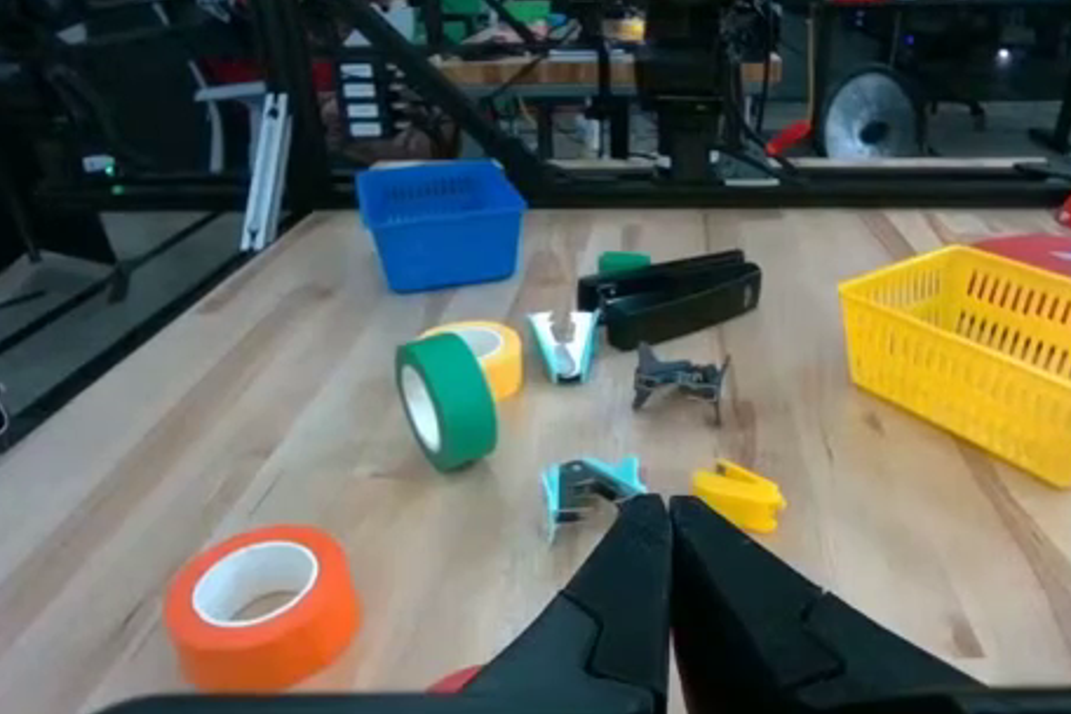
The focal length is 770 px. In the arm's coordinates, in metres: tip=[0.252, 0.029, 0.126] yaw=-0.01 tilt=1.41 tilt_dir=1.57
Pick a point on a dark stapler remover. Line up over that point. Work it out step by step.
Dark stapler remover: pixel (677, 379)
Going straight down, the gripper lands: below the image
Offset right in the image ≈ 0.016 m
Offset up in the image ≈ 0.277 m
Image right, in the arm's axes = (cos(yaw), sin(yaw)) = (cos(-0.01), sin(-0.01)) = (1.000, -0.010)
Image up, in the arm's axes = (-sin(yaw), cos(yaw)) = (0.010, 1.000)
Move = offset right · image right + offset up · image up = 0.016 · (1.000, -0.010) + 0.277 · (0.010, 1.000) = (0.019, 0.277) m
Goal = tip + move = (0.252, 0.029) + (0.019, 0.277) = (0.271, 0.306) m
Length of the move = √(0.019² + 0.277²) = 0.278 m
Already lined up (within 0.02 m)? 0.278 ≥ 0.02, so no
